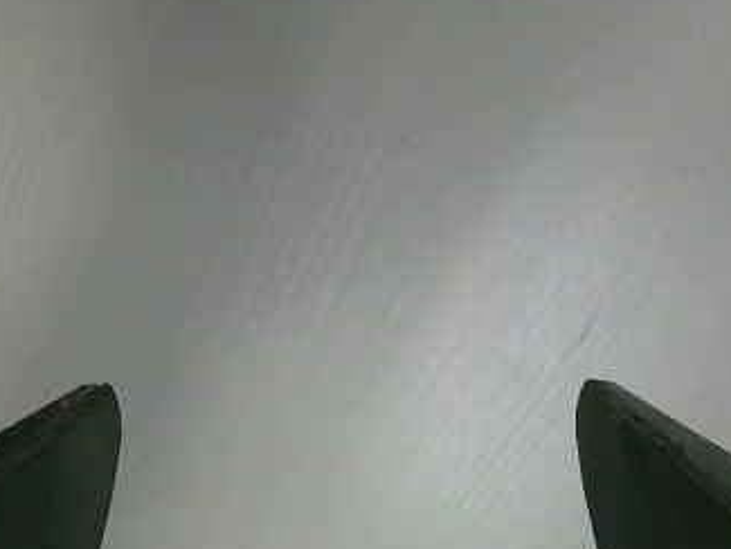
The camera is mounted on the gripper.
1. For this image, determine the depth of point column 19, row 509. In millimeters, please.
Approximately 103 mm.
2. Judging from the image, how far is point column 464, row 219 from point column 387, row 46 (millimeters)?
Approximately 54 mm.
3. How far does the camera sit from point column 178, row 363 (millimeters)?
Approximately 267 mm.
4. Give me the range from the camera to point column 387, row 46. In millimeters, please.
Approximately 242 mm.
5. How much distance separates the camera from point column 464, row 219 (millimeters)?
Approximately 259 mm.
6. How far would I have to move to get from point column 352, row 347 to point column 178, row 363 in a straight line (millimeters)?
Approximately 53 mm.
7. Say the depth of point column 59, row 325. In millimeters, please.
Approximately 260 mm.
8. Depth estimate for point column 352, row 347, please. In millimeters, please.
Approximately 270 mm.
